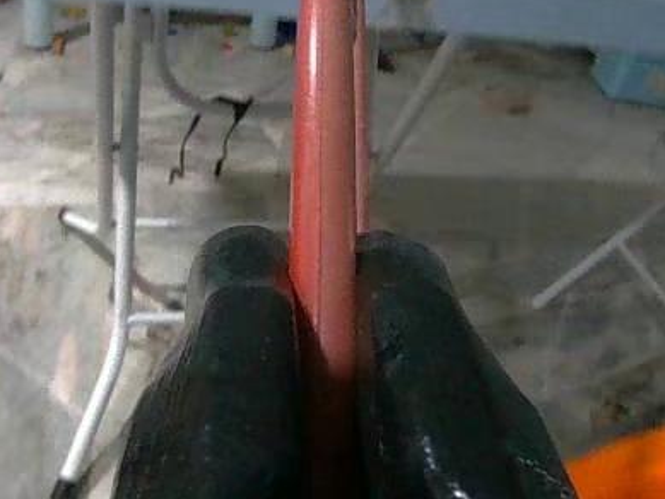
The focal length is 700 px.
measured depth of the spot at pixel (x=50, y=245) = 118.2 centimetres
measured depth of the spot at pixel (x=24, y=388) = 95.4 centimetres
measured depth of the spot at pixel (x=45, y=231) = 120.6 centimetres
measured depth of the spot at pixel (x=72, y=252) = 118.5 centimetres
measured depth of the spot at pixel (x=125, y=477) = 6.2 centimetres
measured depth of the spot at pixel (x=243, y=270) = 7.9 centimetres
